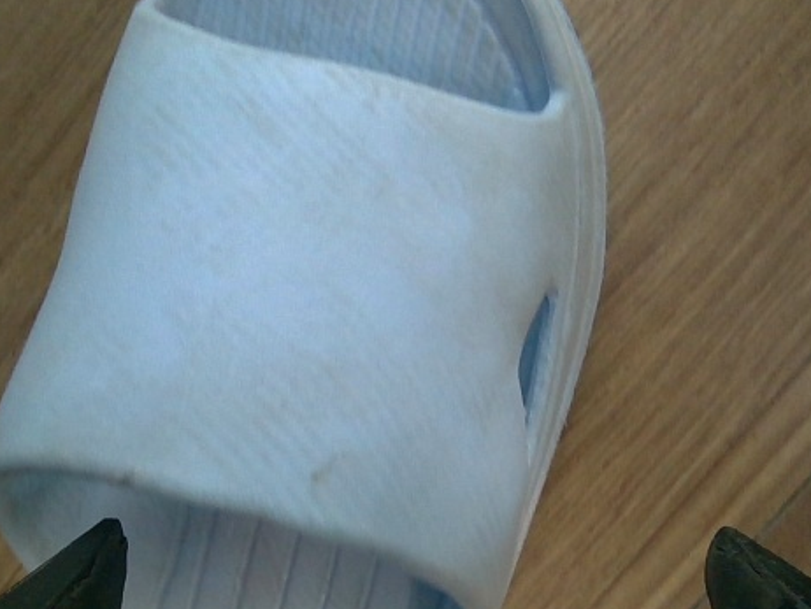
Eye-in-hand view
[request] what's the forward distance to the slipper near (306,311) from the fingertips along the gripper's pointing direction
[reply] 1.1 centimetres
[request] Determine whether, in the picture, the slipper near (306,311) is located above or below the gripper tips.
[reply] Above
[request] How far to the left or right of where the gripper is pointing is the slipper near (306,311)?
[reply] Left by 1.5 centimetres
